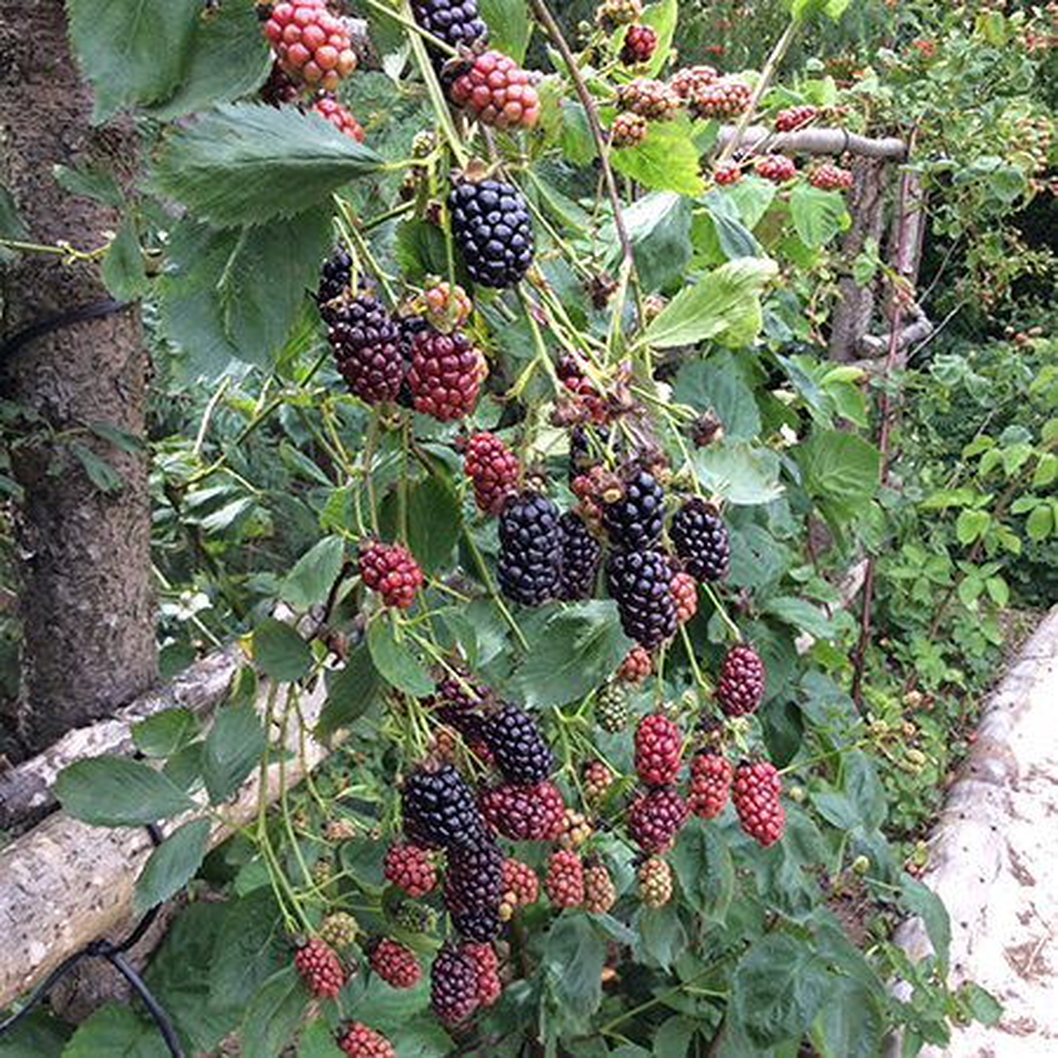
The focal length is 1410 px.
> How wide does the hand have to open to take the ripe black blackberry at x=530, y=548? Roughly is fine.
2 centimetres
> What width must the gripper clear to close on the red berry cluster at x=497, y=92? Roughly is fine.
2 centimetres
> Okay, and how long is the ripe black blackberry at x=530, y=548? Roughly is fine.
3 centimetres
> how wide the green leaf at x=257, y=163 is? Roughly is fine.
4 centimetres
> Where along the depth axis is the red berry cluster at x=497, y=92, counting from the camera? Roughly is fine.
34 centimetres
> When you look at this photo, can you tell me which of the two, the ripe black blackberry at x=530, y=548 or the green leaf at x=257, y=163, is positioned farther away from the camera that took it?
the ripe black blackberry
